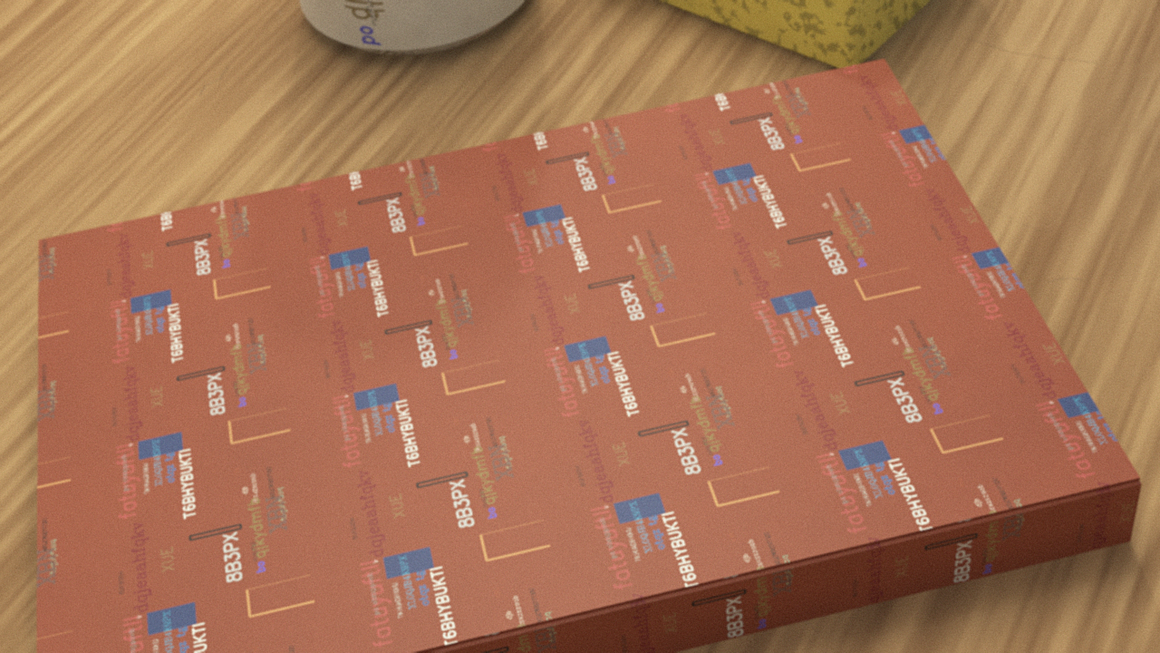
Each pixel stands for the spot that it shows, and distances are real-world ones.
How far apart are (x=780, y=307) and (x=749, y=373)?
0.076ft

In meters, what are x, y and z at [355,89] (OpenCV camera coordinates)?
(-0.069, -0.073, 0.542)

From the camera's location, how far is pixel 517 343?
42.6cm

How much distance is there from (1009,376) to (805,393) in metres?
0.047

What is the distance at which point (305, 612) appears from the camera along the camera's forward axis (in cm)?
37.3

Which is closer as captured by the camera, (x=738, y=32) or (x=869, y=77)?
(x=869, y=77)

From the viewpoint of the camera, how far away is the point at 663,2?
560 mm

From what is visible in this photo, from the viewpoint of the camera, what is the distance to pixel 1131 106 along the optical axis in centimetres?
50.1

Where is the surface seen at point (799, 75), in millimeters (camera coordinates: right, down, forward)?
(66, -75, 526)

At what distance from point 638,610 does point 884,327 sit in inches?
3.84

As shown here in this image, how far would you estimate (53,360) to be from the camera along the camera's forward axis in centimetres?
43.7

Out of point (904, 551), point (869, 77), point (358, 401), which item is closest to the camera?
point (904, 551)

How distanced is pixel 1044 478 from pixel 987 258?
71 mm

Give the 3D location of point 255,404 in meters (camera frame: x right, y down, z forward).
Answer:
(-0.078, 0.019, 0.419)

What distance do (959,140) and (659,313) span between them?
0.122 meters

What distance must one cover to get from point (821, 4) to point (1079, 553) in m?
0.194

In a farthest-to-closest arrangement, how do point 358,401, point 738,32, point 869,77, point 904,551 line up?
point 738,32 > point 869,77 > point 358,401 > point 904,551

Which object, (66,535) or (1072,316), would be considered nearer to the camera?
(66,535)

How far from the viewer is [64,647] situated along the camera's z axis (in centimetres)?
37.3

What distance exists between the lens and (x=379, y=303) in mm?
441

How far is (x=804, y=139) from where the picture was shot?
47.1 cm

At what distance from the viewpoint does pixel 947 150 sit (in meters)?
0.494

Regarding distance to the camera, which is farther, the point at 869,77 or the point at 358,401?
the point at 869,77
